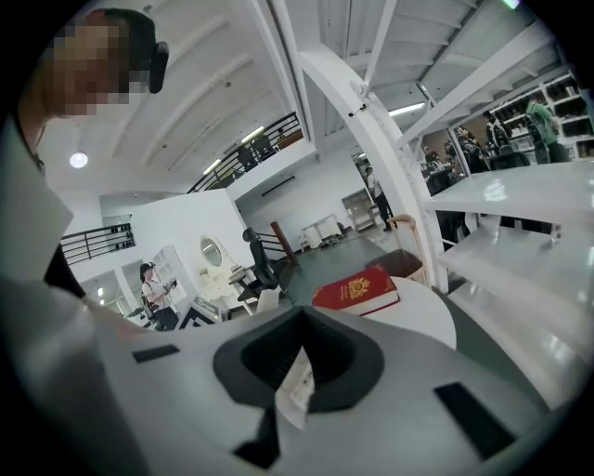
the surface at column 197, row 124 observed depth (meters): 3.6
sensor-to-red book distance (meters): 0.4
